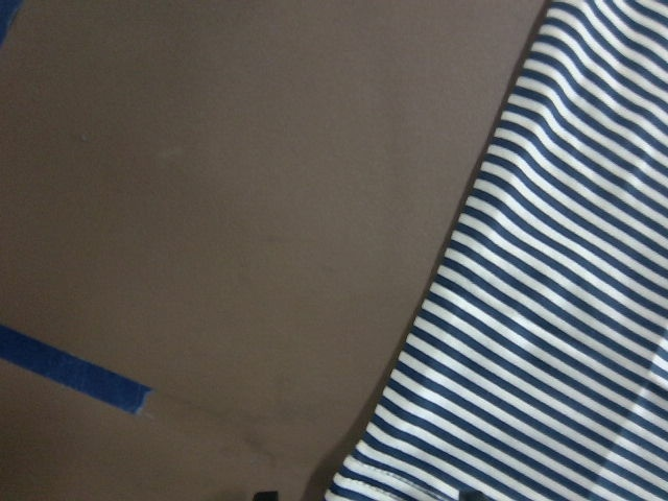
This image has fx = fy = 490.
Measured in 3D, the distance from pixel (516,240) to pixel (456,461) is 79 mm.
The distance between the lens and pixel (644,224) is 172 mm.
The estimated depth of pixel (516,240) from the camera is 169 mm.
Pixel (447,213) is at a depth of 168 mm.
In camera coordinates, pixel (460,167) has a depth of 168 mm.
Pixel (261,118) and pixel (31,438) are 130 mm apart.
